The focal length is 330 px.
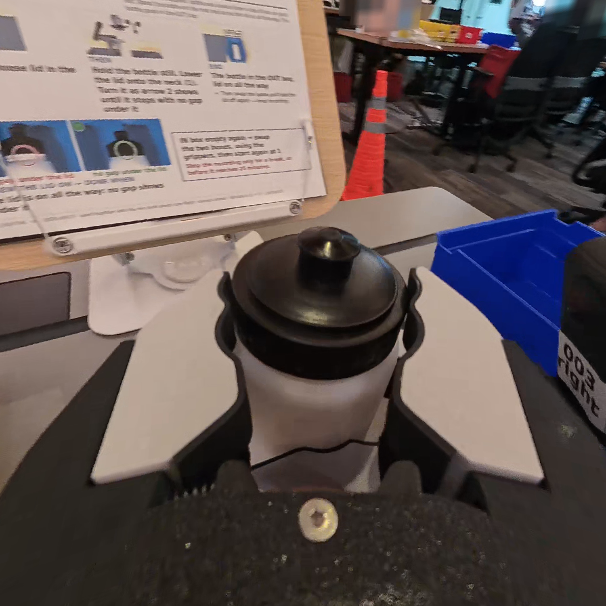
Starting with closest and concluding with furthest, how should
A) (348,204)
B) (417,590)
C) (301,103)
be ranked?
(417,590), (301,103), (348,204)

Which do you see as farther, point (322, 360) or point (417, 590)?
point (322, 360)

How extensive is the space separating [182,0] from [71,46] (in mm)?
94

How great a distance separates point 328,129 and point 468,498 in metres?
0.352

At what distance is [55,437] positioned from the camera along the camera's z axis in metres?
0.069

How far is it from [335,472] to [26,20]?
347 mm

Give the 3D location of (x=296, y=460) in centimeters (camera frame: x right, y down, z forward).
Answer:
(-0.2, 6.2, 13.0)

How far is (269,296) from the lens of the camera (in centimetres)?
10.7

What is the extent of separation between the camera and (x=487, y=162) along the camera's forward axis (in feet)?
8.955

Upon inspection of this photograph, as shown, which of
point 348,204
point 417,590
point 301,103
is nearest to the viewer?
point 417,590

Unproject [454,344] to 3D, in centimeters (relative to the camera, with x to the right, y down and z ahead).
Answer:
(4.1, 1.1, 8.5)

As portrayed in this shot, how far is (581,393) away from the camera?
5.67 inches

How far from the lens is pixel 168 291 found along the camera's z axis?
1.342 feet

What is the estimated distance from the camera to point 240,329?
0.376 feet

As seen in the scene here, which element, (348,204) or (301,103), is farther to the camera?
(348,204)

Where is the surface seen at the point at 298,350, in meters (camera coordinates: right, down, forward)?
(-0.001, 0.015, 0.102)

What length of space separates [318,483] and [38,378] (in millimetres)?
317

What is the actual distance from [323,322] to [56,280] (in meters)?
0.443

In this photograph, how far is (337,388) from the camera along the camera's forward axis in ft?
0.371

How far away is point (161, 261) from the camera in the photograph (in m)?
0.444

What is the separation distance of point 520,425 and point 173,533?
0.066 m

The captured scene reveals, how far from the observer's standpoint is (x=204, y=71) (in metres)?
0.280

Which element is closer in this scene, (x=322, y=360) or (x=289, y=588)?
(x=289, y=588)
